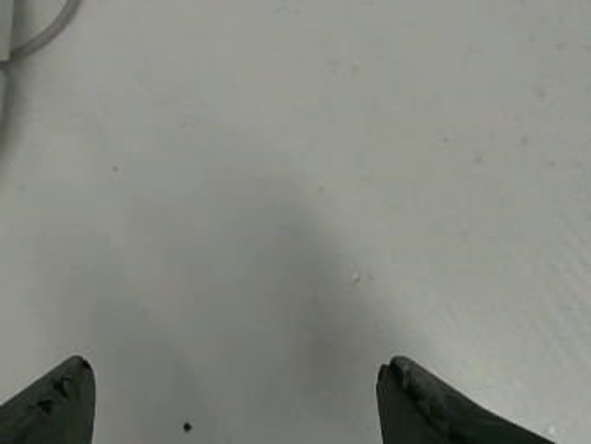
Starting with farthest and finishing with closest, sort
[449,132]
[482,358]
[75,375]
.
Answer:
1. [449,132]
2. [482,358]
3. [75,375]

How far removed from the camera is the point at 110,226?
27.5 centimetres

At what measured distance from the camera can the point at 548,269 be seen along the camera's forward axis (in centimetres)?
25.7

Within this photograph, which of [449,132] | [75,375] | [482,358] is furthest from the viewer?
[449,132]

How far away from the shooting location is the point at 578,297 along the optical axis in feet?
0.833

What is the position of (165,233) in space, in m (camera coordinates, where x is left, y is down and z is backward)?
(0.053, 0.005, -0.273)

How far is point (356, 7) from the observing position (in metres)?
0.288

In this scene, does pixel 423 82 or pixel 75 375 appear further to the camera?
pixel 423 82

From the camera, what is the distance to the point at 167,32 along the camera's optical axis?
293mm

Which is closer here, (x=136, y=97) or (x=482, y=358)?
(x=482, y=358)

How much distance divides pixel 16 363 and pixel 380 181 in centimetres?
16.3

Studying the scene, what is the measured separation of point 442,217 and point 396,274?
0.093 ft

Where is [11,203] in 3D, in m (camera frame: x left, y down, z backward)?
(0.121, -0.008, -0.281)

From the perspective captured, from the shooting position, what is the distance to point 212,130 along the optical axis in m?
0.281

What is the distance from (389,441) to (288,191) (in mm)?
146

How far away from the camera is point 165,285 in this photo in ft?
0.878

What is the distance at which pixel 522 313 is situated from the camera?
10.00 inches

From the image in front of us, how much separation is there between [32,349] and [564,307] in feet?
0.674

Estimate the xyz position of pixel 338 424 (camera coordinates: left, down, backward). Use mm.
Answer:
(-16, 75, -250)

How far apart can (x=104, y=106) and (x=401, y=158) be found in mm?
125

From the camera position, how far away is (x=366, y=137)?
27.5 centimetres

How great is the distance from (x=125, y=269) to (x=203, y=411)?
0.213 feet

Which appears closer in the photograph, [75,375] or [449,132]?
[75,375]
